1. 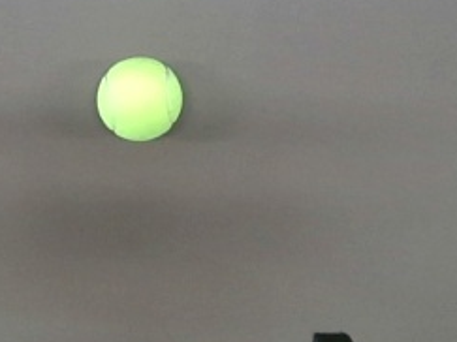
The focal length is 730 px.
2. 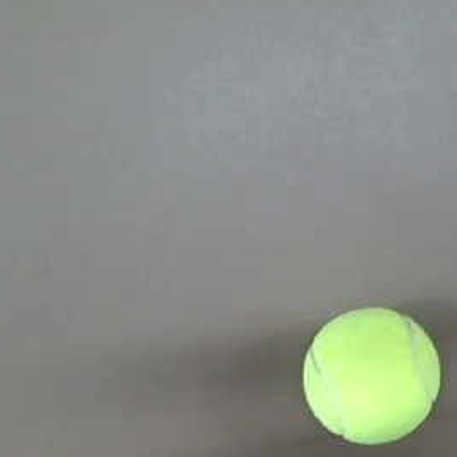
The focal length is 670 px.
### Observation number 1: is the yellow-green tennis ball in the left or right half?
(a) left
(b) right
a

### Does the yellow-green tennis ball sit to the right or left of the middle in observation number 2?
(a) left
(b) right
b

